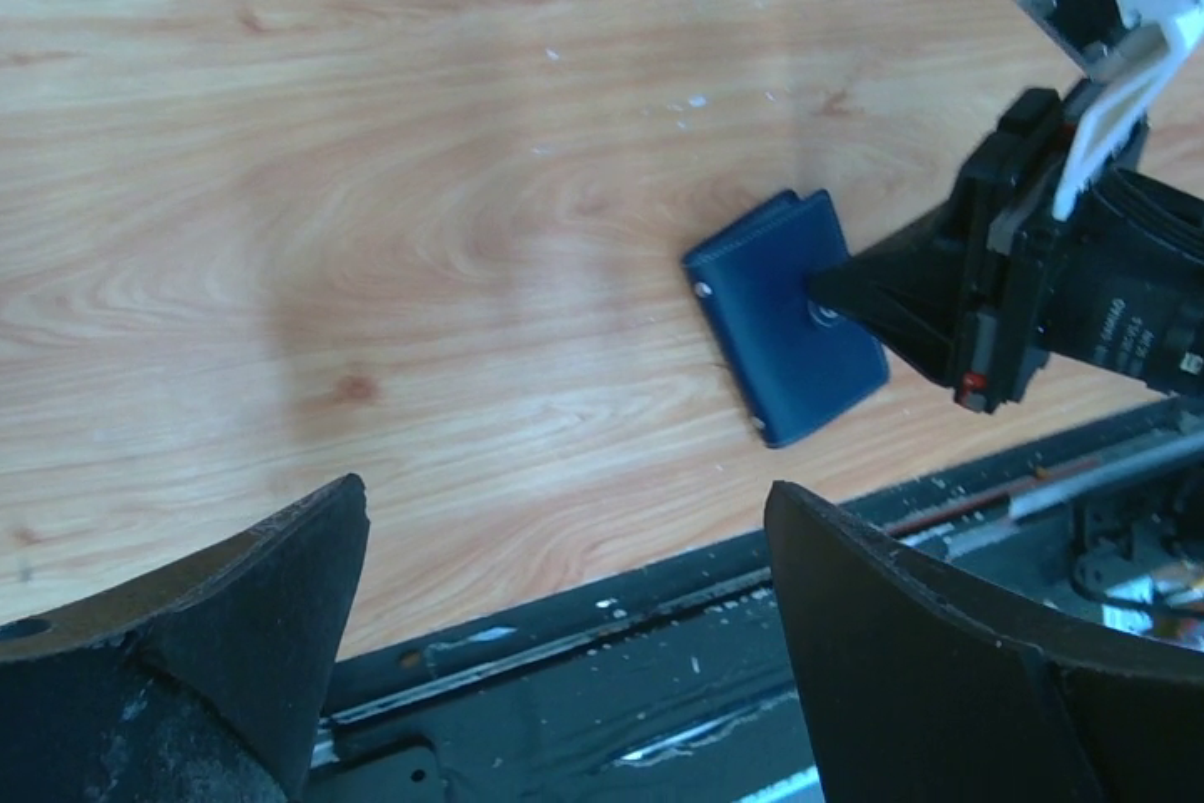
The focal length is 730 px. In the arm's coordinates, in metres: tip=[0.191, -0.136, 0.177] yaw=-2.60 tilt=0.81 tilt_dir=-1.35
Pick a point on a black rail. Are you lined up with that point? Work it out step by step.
Black rail: at (601, 653)
Spot straight below the gripper: (439, 398)
Offset right in the image ~ 0.079 m
Offset up in the image ~ -0.129 m
Image right, in the arm's axes = (cos(yaw), sin(yaw)) = (cos(-2.60), sin(-2.60)) = (-0.857, -0.516)
Image up, in the arm's axes = (-sin(yaw), cos(yaw)) = (0.516, -0.857)
Move = offset right * image right + offset up * image up = 0.079 * (-0.857, -0.516) + (-0.129) * (0.516, -0.857) = (-0.134, 0.070) m
Goal = tip + move = (0.191, -0.136) + (-0.134, 0.070) = (0.057, -0.066) m
Distance to move = sqrt((-0.134)**2 + 0.070**2) = 0.151 m
Lined up (within 0.02 m)? 0.151 >= 0.02, so no
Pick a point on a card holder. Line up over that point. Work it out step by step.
Card holder: at (773, 335)
Spot straight below the gripper: (439, 398)
Offset right in the image ~ 0.154 m
Offset up in the image ~ 0.027 m
Image right, in the arm's axes = (cos(yaw), sin(yaw)) = (cos(-2.60), sin(-2.60)) = (-0.857, -0.516)
Image up, in the arm's axes = (-sin(yaw), cos(yaw)) = (0.516, -0.857)
Move = offset right * image right + offset up * image up = 0.154 * (-0.857, -0.516) + 0.027 * (0.516, -0.857) = (-0.118, -0.103) m
Goal = tip + move = (0.191, -0.136) + (-0.118, -0.103) = (0.073, -0.239) m
Distance to move = sqrt((-0.118)**2 + (-0.103)**2) = 0.157 m
Lined up before moving (within 0.02 m)? 0.157 >= 0.02, so no
